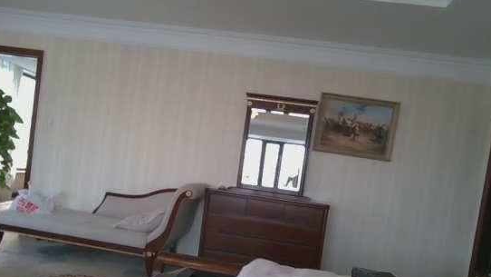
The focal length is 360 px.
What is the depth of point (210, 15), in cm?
320.1
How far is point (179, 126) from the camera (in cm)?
369.7
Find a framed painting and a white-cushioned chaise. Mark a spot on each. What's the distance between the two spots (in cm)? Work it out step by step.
Framed painting: pixel (355, 126), depth ≈ 356.9 cm
White-cushioned chaise: pixel (91, 225), depth ≈ 315.4 cm
Difference in the image plane ≈ 262.7 cm
Depth difference = 356.9 - 315.4 = 41.5 cm
Straight-line distance = √(difference in the image plane² + depth difference²) = √(262.7² + 41.5²) = 266.0 cm
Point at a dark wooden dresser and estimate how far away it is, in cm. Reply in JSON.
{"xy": [262, 229], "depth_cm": 324.3}
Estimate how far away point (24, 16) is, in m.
3.714
